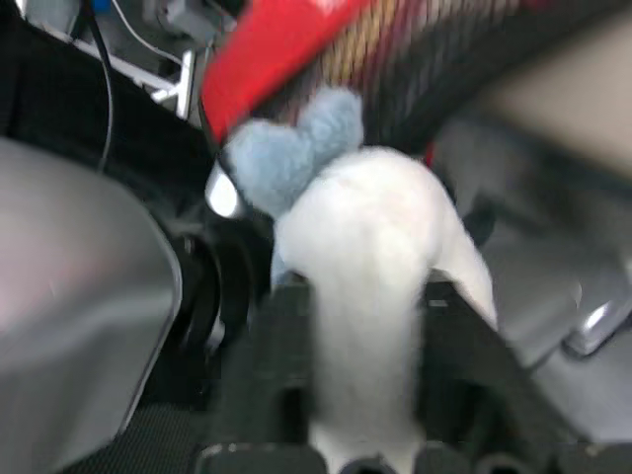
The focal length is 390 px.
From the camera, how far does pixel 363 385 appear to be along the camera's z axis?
0.236ft

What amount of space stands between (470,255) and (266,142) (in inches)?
2.23

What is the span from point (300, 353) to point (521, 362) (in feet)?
0.120

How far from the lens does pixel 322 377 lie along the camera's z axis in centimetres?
7.4

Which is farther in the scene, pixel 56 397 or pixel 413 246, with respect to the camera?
pixel 56 397

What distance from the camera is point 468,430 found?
0.061 m

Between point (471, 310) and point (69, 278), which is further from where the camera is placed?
point (69, 278)

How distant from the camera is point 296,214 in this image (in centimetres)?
7.9

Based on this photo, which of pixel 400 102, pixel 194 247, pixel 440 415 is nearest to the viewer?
pixel 440 415

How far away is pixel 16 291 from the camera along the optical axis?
148 millimetres

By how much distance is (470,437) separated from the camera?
6.1 cm

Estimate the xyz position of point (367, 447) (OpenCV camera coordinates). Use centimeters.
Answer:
(1.1, 4.0, 7.3)

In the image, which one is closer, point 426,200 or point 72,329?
point 426,200

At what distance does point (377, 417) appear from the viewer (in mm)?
73

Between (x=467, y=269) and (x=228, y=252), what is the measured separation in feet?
0.498

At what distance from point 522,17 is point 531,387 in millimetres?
111

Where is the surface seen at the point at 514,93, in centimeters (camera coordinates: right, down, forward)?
(7.1, -5.0, 13.4)

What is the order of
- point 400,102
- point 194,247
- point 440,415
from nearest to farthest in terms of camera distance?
1. point 440,415
2. point 400,102
3. point 194,247

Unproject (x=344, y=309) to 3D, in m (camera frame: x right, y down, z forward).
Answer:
(0.006, 0.014, 0.072)

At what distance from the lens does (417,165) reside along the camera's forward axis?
0.282 feet

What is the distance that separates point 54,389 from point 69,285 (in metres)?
0.047

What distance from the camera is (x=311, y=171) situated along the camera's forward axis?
8.3 cm

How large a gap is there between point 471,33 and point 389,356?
0.353 feet
